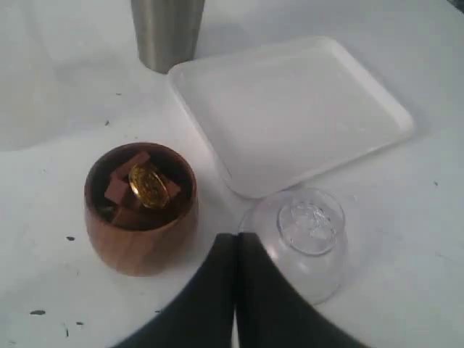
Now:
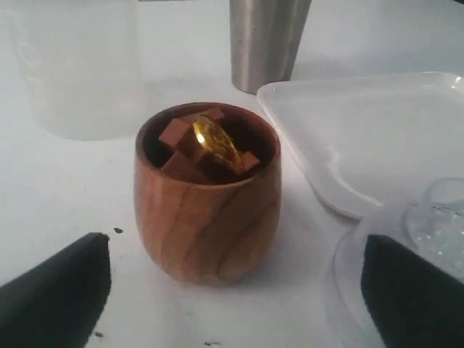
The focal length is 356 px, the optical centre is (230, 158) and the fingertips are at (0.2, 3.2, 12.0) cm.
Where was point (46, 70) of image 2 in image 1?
out of view
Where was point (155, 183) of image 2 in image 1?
[109, 232]
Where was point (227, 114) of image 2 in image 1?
[152, 154]
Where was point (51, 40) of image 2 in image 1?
out of view
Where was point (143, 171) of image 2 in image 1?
[96, 223]
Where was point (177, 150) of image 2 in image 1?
[122, 207]
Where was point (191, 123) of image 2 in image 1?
[128, 183]
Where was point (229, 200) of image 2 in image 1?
[164, 235]
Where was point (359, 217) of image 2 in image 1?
[258, 198]
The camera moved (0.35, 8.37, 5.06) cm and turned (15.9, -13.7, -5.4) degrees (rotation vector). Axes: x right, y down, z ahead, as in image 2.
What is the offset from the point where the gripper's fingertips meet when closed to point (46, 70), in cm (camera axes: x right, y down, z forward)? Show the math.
In image 1: out of view, so can't triangulate
Depth by eye ≈ 24.7 cm
Right of the camera = (x - centre x) · depth / focal length = (46 - 230) · 24.7 / 356 = -12.8 cm
Down from the camera = (y - centre y) · depth / focal length = (70 - 158) · 24.7 / 356 = -6.1 cm
Offset = (right, down, depth) - fingertips = (-12.8, -6.1, 24.7) - (0.2, 3.2, 12.0) = (-13.0, -9.3, 12.7) cm
Is that point where the fingertips would close? no
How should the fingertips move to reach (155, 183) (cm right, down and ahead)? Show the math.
In image 1: (109, 232)
Lens distortion: small
With the camera's turn undone = (109, 232) rotated by (-15.9, 13.7, 5.4) degrees = (180, 328)
Parallax in y = 328 - 183 = 145 px
Pixels from centre = 328 - 158 = 170 px
Depth = (focal length · move down - pixels from centre · move ahead) / parallax = (356 · 8.37 - 170 · 5.06) / 145 = (2979.72 - 860.2) / 145 = 2119.52 / 145 = 14.6 cm
Right of the camera = (x - centre x) · depth / focal length = (155 - 230) · 14.6 / 356 = -3.1 cm
Down from the camera = (y - centre y) · depth / focal length = (183 - 158) · 14.6 / 356 = 1.0 cm
Offset = (right, down, depth) - fingertips = (-3.1, 1.0, 14.6) - (0.2, 3.2, 12.0) = (-3.3, -2.2, 2.6) cm
Is that point where the fingertips would close? no
